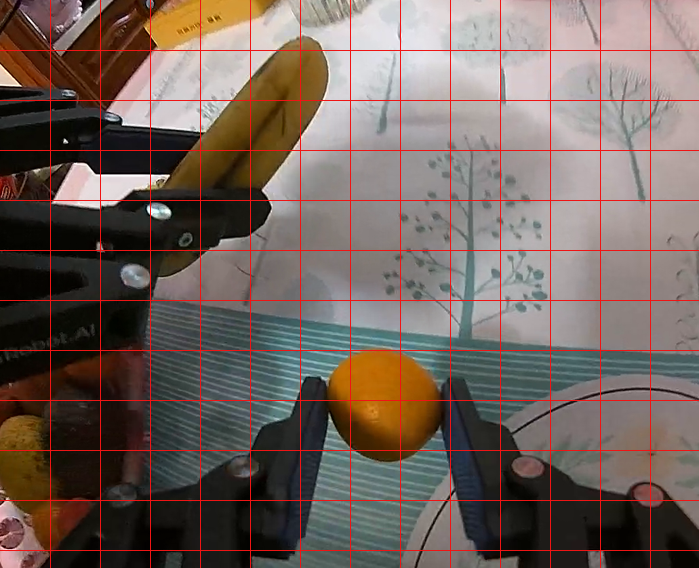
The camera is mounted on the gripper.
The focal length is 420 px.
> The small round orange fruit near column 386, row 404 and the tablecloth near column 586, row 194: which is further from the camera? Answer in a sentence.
The tablecloth lies farther out.
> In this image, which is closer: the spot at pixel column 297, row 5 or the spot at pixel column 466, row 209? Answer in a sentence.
Pretty sure it's the spot at pixel column 466, row 209.
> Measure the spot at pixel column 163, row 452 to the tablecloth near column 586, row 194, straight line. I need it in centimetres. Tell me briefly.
Around 29.2 cm.
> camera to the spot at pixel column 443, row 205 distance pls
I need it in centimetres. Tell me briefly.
Approximately 22.8 cm.
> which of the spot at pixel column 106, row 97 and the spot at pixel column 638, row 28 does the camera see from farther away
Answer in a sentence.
I'd go with the spot at pixel column 106, row 97.
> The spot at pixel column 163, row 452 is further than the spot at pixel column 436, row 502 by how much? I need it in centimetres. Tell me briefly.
Just about 5.5 cm.
